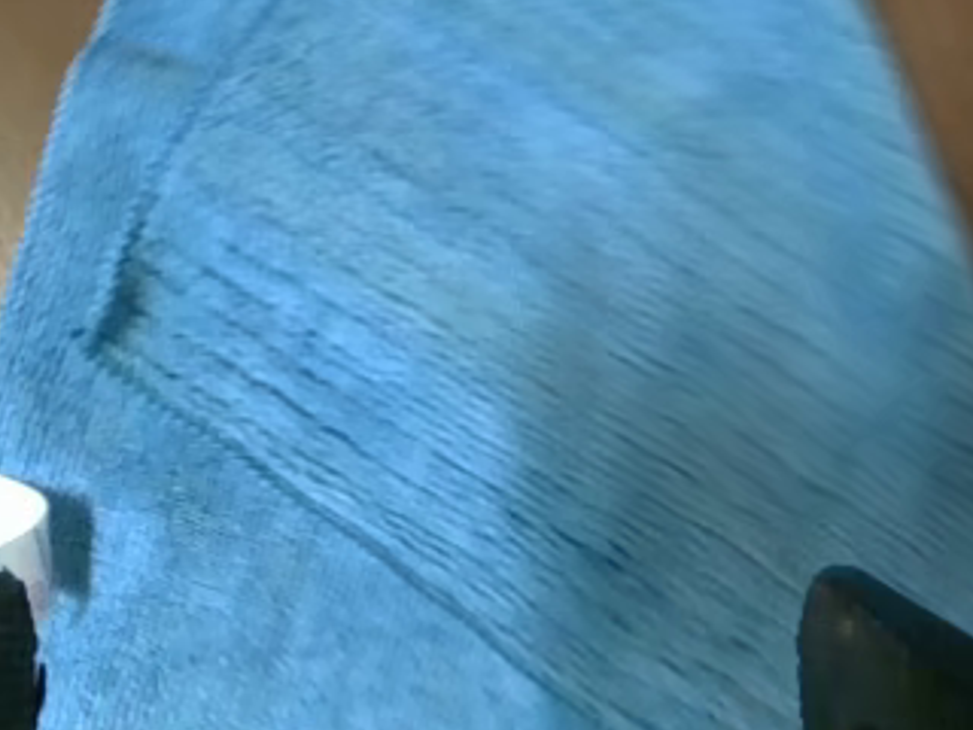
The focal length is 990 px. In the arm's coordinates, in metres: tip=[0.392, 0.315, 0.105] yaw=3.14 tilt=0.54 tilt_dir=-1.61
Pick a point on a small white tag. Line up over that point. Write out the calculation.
Small white tag: at (4, 509)
Where the gripper would land: (393, 515)
Gap right in the image ≈ -0.080 m
Gap up in the image ≈ 0.001 m
Image right, in the arm's axes = (cos(yaw), sin(yaw)) = (cos(3.14), sin(3.14)) = (-1.000, 0.002)
Image up, in the arm's axes = (-sin(yaw), cos(yaw)) = (-0.002, -1.000)
Move = gap right × image right + gap up × image up = -0.080 × (-1.000, 0.002) + 0.001 × (-0.002, -1.000) = (0.080, -0.001) m
Goal = tip + move = (0.392, 0.315) + (0.080, -0.001) = (0.472, 0.314) m
Length of the move = √(0.080² + (-0.001)²) = 0.080 m
Lined up to begin with (within 0.02 m)? 0.080 ≥ 0.02, so no
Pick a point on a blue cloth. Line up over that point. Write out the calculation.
Blue cloth: at (497, 357)
Where the gripper would land: (393, 515)
Gap right in the image ≈ 0.022 m
Gap up in the image ≈ 0.033 m
Image right, in the arm's axes = (cos(yaw), sin(yaw)) = (cos(3.14), sin(3.14)) = (-1.000, 0.002)
Image up, in the arm's axes = (-sin(yaw), cos(yaw)) = (-0.002, -1.000)
Move = gap right × image right + gap up × image up = 0.022 × (-1.000, 0.002) + 0.033 × (-0.002, -1.000) = (-0.022, -0.033) m
Goal = tip + move = (0.392, 0.315) + (-0.022, -0.033) = (0.370, 0.282) m
Length of the move = √((-0.022)² + (-0.033)²) = 0.040 m
Lined up to begin with (within 0.02 m)? 0.040 ≥ 0.02, so no
